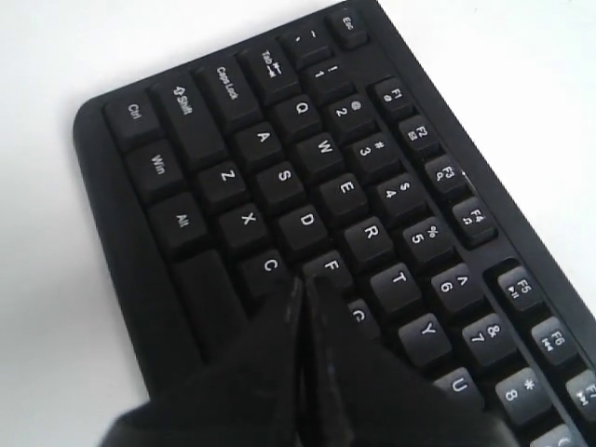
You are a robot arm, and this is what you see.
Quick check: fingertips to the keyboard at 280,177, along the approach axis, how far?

6.2 centimetres.

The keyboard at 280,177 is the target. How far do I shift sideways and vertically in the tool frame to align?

Left 0.7 centimetres / up 2.4 centimetres.

